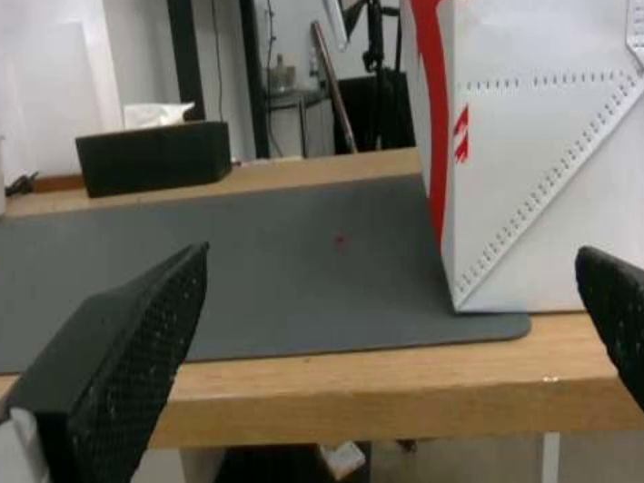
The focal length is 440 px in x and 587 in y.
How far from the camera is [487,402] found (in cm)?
20.8

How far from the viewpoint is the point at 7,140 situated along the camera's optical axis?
985 mm

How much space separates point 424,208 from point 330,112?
2411 millimetres

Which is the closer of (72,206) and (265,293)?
(265,293)

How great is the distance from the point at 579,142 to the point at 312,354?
0.558 feet

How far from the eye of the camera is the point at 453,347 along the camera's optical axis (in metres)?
0.235

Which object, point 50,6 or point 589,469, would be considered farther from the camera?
point 589,469

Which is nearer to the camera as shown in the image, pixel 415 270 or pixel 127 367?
pixel 127 367

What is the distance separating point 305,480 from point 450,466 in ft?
1.442

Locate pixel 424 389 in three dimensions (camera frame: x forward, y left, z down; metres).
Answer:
(0.211, -0.050, 0.054)

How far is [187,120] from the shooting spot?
2.663 feet

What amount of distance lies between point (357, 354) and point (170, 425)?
0.101 meters

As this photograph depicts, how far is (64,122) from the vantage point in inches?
37.57

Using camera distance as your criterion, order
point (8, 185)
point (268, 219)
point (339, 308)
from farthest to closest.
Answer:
1. point (8, 185)
2. point (268, 219)
3. point (339, 308)

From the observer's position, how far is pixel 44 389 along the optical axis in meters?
0.073

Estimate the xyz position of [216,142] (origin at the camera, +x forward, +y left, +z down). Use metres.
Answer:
(0.760, 0.176, -0.125)

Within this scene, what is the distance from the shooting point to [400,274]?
0.324 m

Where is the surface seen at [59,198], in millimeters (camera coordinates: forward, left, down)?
(792, 451, -56)

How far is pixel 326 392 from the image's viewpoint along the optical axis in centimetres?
21.9

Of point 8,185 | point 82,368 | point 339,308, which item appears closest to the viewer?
point 82,368

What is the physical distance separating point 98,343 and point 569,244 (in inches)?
9.46

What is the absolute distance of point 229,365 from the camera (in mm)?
252

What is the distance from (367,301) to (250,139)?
1289 mm
